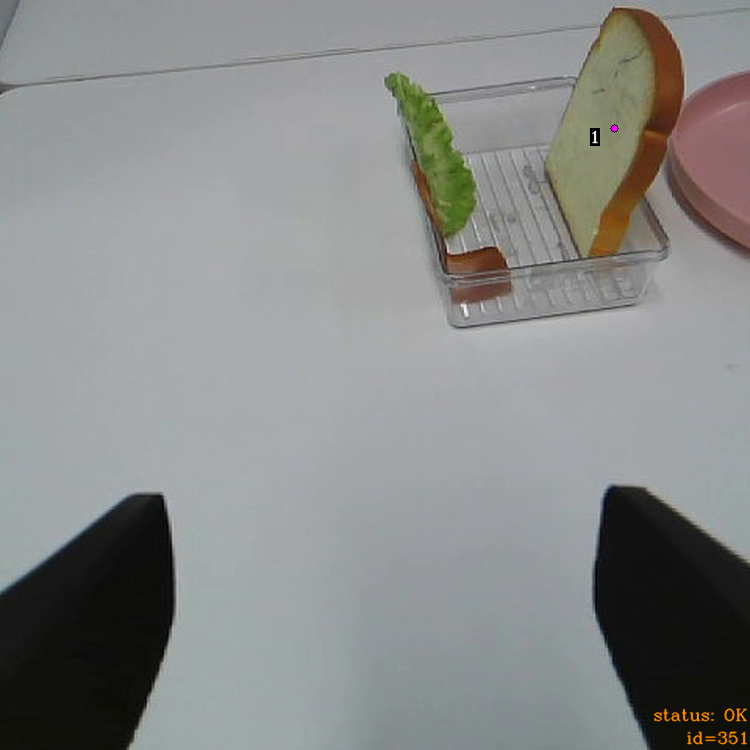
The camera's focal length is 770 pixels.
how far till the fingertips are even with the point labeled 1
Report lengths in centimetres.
37.0 cm ahead.
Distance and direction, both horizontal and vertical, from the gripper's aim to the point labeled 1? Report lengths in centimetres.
14.4 cm to the right and 2.7 cm up in the gripper's frame.
